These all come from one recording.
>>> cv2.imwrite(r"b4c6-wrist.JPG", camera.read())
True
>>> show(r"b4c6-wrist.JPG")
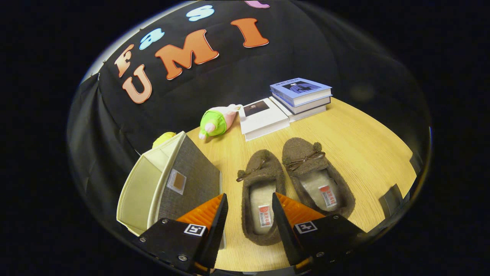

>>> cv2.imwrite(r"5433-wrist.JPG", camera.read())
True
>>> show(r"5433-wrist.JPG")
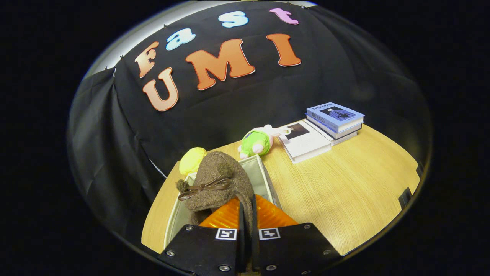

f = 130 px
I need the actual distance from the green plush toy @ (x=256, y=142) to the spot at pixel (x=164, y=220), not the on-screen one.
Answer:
about 55.3 centimetres
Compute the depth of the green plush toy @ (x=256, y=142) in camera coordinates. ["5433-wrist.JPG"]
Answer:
about 46.3 centimetres
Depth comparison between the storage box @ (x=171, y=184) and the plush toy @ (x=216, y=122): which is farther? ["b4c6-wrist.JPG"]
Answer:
the plush toy
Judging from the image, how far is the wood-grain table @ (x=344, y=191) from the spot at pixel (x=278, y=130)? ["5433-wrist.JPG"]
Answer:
about 34.7 centimetres
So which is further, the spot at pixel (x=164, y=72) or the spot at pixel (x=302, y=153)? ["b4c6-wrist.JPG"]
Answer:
the spot at pixel (x=164, y=72)
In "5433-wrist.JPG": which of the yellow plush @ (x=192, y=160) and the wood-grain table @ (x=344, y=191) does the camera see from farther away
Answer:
the yellow plush
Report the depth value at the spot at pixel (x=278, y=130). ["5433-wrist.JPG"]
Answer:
about 48.0 centimetres
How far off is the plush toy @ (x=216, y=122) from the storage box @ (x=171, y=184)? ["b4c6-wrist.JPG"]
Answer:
about 34.0 centimetres
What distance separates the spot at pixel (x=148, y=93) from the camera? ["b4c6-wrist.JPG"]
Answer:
about 58.4 centimetres
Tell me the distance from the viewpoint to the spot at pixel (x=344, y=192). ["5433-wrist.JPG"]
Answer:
about 24.0 centimetres
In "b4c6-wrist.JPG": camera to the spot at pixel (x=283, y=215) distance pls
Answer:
about 9.0 centimetres
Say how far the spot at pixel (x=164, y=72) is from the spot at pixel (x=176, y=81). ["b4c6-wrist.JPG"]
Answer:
about 12.6 centimetres
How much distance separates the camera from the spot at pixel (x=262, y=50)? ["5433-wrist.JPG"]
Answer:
about 55.2 centimetres
